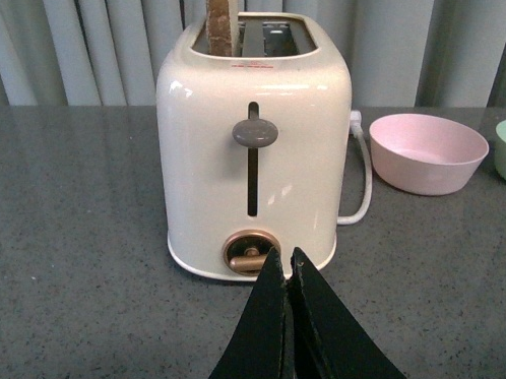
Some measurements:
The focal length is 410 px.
### the pink bowl how wide
(in inches) A rough figure will do. Answer in JSON.
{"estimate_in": 4}

### Tell me the distance between the camera and the pink bowl. (in inches) A rough figure will do. Answer in JSON.
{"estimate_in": 15}

